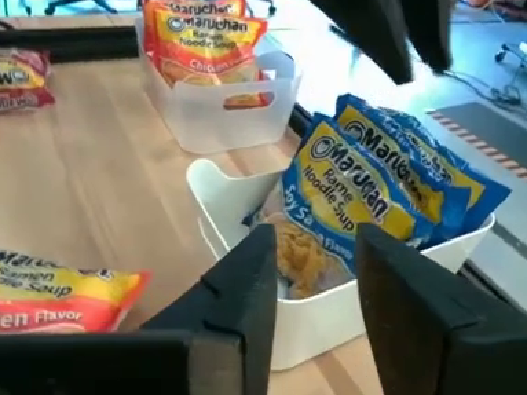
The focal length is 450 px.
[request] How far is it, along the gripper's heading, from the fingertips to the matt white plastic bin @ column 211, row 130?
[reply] ~34.1 cm.
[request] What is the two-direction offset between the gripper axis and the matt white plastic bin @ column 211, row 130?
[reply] Left: 8.1 cm, down: 7.1 cm.
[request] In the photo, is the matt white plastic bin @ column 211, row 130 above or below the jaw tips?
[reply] Above.
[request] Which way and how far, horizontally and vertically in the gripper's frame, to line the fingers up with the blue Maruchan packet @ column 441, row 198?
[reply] Right: 8.9 cm, down: 6.2 cm.
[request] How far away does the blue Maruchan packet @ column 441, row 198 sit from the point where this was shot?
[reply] ~27.6 cm.
